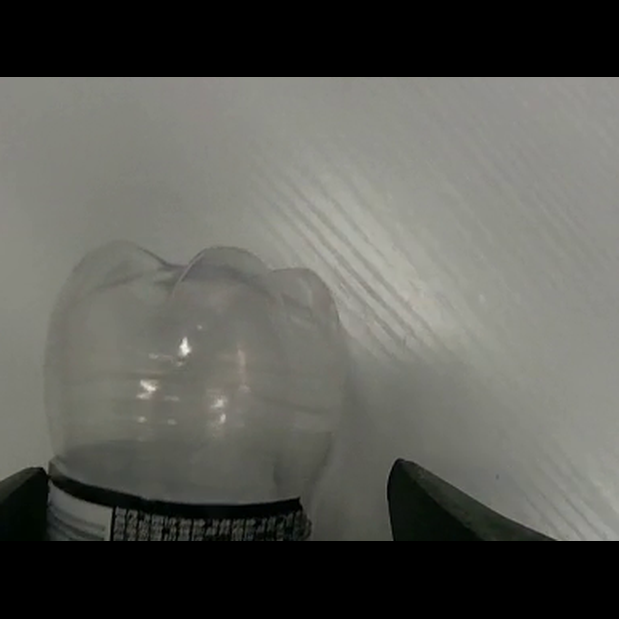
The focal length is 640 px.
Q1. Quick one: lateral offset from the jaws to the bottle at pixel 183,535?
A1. Left 0.5 cm

